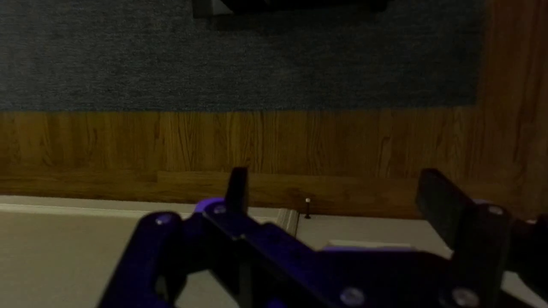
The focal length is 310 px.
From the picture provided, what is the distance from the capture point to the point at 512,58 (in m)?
1.044

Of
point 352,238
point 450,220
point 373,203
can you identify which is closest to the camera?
point 450,220

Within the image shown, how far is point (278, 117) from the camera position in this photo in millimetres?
1192

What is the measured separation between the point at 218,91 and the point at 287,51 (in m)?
0.300

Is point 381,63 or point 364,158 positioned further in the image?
point 364,158

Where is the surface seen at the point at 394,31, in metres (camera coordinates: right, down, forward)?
(0.404, -0.422, 1.072)

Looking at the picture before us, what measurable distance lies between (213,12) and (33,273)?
968 millimetres

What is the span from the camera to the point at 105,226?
112.6 centimetres

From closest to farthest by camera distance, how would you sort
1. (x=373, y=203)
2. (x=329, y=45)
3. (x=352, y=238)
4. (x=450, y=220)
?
1. (x=450, y=220)
2. (x=352, y=238)
3. (x=329, y=45)
4. (x=373, y=203)

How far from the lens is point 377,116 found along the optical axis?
1143mm

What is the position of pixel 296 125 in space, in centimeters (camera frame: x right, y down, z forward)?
(7.9, -11.0, 119.0)

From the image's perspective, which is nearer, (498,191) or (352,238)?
(352,238)

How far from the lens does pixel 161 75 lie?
1.215 metres

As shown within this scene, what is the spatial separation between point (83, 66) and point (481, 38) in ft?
4.792

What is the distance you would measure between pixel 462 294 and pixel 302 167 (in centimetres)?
115.3

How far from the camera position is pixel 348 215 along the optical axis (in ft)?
4.021

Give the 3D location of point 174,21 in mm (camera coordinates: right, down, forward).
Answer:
(-374, -495, 1162)

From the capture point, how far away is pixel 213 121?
1229 millimetres

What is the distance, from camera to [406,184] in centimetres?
117.8

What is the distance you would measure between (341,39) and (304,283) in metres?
1.139

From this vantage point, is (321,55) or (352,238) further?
(321,55)

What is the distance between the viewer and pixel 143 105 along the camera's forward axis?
1.251 metres

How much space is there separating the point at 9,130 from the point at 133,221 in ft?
2.417
